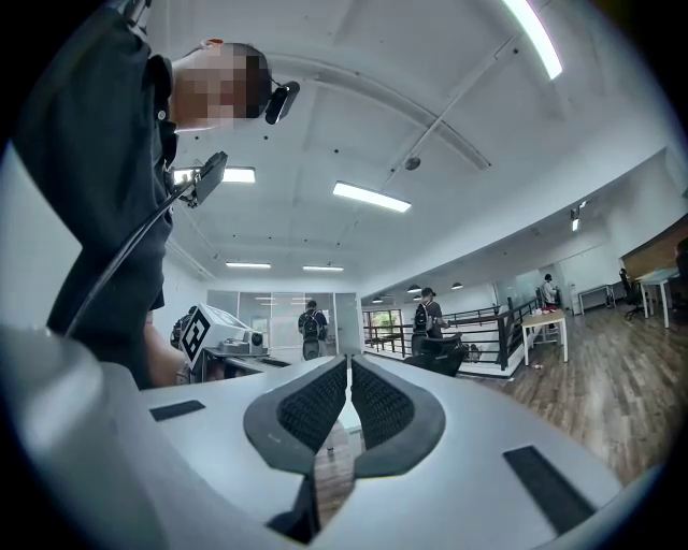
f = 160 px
1. Find how much deeper point (314, 188) is than point (287, 127) in this image. Report lengths in metres. Digits only.
1.21
2. Report the depth value at point (366, 136). Report lengths in metres. Digits only.
2.05
3. which one is more distant point (448, 245) or point (344, 125)
point (448, 245)
